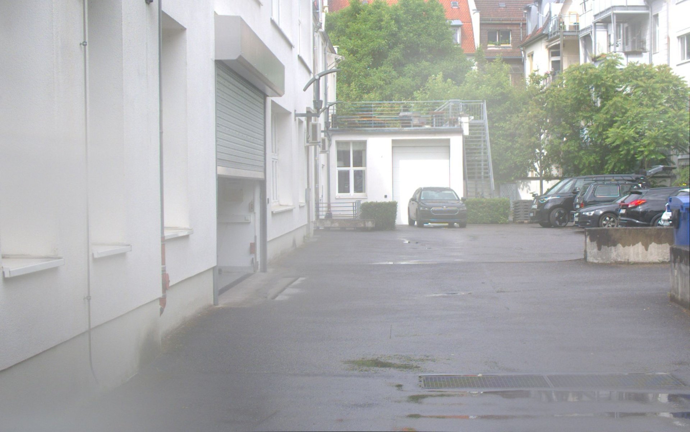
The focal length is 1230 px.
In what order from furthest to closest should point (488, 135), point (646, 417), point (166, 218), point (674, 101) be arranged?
point (488, 135) > point (674, 101) > point (166, 218) > point (646, 417)

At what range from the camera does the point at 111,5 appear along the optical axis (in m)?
9.98

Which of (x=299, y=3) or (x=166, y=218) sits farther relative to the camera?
(x=299, y=3)

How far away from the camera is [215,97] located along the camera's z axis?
50.2 ft

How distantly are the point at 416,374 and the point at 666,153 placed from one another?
46.0 metres

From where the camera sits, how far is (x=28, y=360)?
23.7 ft

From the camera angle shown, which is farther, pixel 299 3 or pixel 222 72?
pixel 299 3

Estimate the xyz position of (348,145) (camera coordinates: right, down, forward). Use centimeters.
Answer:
(26, -277, 5230)

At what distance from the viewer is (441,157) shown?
171 feet

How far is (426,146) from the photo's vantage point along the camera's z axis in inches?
2057

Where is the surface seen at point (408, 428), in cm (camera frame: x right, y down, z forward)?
(44, 144, 826)

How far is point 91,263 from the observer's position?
8676 millimetres

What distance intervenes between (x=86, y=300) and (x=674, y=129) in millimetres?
48914

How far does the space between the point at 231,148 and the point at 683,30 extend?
50194 millimetres

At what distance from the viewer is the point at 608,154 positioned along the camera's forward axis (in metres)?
58.0

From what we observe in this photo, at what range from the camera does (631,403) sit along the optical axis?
360 inches

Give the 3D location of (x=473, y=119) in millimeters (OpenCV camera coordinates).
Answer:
(5486, -3837, 51531)

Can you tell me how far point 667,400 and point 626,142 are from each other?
153 feet

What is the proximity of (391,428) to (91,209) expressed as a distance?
8.43 ft

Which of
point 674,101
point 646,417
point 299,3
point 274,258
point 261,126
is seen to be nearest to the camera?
point 646,417

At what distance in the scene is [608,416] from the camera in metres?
8.75

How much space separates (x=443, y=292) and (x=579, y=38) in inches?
2506

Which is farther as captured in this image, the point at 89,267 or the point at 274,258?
the point at 274,258
